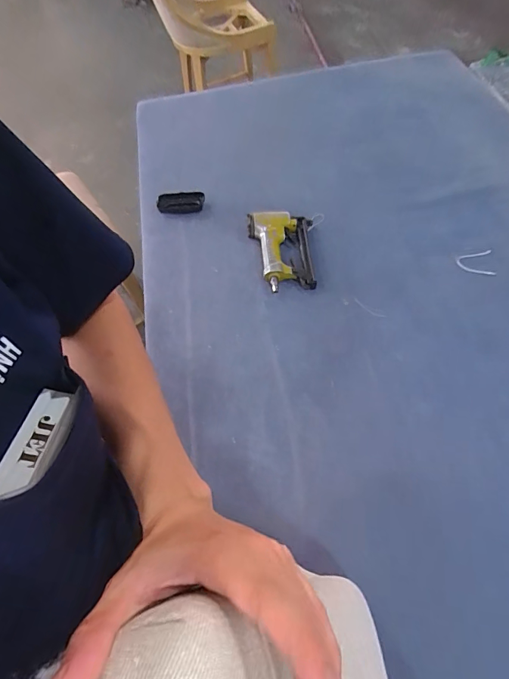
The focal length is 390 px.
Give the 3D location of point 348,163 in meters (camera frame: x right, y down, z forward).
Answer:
(0.241, -0.453, 0.998)

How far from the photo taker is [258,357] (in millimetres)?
686

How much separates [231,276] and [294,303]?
0.478 ft

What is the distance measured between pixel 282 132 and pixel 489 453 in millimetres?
941

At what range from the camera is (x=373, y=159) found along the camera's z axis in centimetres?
99.0

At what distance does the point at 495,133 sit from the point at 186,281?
97.0 cm

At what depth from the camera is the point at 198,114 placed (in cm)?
125.7

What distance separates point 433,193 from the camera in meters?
0.922

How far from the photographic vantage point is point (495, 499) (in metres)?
0.555

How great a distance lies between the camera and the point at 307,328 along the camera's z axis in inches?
28.10

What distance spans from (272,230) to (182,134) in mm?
731

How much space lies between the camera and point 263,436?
0.623 m

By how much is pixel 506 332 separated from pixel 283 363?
40.7cm

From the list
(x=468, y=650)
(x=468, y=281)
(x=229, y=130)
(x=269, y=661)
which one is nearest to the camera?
(x=269, y=661)

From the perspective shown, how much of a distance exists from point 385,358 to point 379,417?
4.19 inches

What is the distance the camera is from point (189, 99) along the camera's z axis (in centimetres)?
127.9

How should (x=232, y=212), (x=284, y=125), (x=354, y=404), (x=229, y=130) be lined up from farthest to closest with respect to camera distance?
(x=229, y=130), (x=284, y=125), (x=232, y=212), (x=354, y=404)

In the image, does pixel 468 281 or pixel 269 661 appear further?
pixel 468 281

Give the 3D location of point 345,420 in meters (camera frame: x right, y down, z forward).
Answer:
(0.146, 0.131, 0.623)

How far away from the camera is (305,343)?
0.696m

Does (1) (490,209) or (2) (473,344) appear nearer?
(2) (473,344)

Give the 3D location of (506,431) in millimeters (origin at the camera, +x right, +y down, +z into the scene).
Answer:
(397, 145, 609)

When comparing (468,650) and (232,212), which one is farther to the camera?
(232,212)
